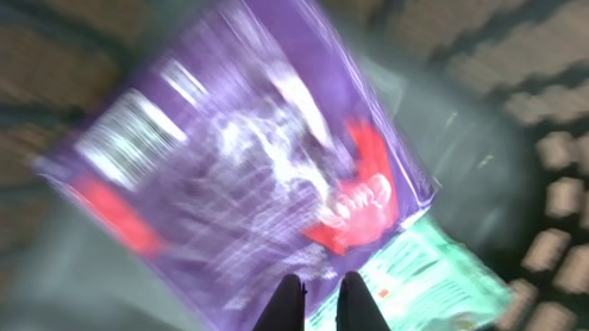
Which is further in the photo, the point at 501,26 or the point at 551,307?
the point at 551,307

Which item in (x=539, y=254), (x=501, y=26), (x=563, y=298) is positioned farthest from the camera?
(x=539, y=254)

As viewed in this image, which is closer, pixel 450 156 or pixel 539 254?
pixel 539 254

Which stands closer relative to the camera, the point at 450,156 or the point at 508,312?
the point at 508,312

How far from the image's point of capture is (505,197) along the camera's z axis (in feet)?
0.68

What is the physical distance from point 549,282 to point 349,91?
0.432ft

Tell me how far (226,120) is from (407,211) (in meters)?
0.08

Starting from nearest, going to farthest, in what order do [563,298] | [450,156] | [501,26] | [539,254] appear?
[501,26], [563,298], [539,254], [450,156]

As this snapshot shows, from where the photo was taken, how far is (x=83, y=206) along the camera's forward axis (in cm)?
15.6

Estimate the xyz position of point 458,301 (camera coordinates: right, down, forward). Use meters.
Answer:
(0.082, 0.068, 0.189)

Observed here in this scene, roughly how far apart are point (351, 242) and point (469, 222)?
0.10m

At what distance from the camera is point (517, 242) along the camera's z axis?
201 millimetres

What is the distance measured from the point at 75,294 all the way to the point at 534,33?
251 millimetres

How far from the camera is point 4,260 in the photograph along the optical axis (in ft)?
0.64

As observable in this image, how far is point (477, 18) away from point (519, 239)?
0.12 m

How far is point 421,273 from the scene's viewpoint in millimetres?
188

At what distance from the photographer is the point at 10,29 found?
0.13 metres

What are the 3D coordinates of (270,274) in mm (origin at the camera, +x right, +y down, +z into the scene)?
(-9, 43, 154)

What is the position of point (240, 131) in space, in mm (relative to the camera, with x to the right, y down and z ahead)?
(-19, -13, 144)

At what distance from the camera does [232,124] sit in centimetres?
14.4

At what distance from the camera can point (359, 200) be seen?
149 mm

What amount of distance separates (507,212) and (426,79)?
0.284 ft

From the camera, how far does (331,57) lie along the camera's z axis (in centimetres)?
14.3
